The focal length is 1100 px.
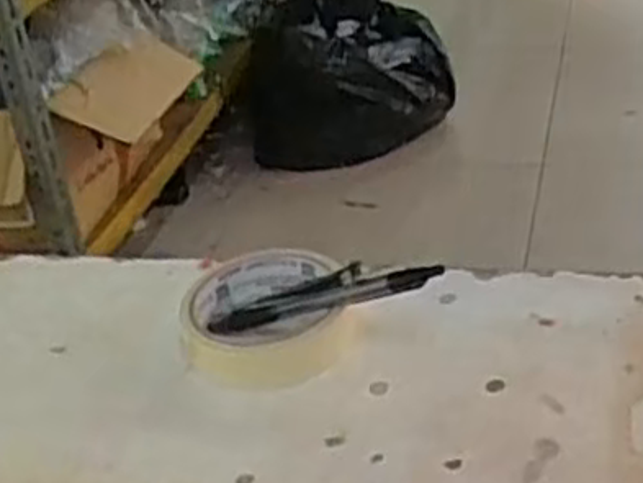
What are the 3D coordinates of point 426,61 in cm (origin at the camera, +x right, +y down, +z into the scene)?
(21.4, -36.8, 222.7)

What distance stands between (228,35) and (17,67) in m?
0.711

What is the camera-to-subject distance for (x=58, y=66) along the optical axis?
1.798m

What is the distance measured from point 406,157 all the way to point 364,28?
0.356 meters

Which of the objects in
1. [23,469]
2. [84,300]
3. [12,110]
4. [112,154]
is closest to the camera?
[23,469]

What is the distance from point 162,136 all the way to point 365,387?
1455 millimetres

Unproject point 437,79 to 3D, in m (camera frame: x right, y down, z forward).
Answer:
(0.237, -0.331, 2.228)

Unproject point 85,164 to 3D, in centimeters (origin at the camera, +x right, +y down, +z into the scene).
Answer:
(-37.3, -12.2, 174.4)

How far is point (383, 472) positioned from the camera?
1.621ft

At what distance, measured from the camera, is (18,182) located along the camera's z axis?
166.2 centimetres

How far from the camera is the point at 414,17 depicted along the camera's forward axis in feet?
7.694

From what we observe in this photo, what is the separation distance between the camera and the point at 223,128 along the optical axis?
223.0cm

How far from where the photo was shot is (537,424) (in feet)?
1.651

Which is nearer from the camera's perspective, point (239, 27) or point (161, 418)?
point (161, 418)

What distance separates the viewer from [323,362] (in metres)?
0.556

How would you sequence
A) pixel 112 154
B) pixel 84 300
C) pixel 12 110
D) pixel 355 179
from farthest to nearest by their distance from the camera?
pixel 355 179 → pixel 112 154 → pixel 12 110 → pixel 84 300

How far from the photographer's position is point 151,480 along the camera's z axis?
509mm

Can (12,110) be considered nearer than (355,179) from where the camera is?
Yes

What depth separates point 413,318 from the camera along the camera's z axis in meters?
0.581

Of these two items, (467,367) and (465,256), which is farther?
(465,256)

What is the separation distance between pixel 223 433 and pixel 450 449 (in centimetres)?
10.9

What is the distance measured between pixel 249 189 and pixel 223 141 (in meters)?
0.131

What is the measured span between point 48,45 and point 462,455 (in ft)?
4.829
